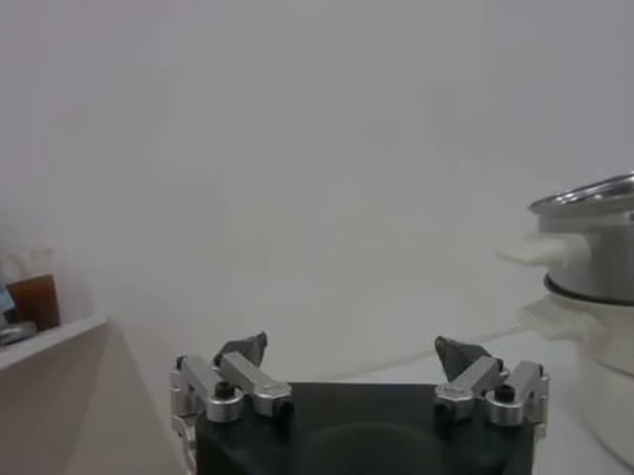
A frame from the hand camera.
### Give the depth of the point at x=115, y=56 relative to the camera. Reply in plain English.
The point at x=115, y=56 sits 66.2 centimeters from the camera.

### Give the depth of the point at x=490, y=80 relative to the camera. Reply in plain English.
The point at x=490, y=80 sits 63.4 centimeters from the camera.

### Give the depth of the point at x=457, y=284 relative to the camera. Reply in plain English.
The point at x=457, y=284 sits 67.3 centimeters from the camera.

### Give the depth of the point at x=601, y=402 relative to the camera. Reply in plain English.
The point at x=601, y=402 sits 33.6 centimeters from the camera.

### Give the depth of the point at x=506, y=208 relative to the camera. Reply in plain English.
The point at x=506, y=208 sits 65.5 centimeters from the camera.

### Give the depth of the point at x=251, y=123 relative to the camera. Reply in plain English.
The point at x=251, y=123 sits 66.1 centimeters from the camera.

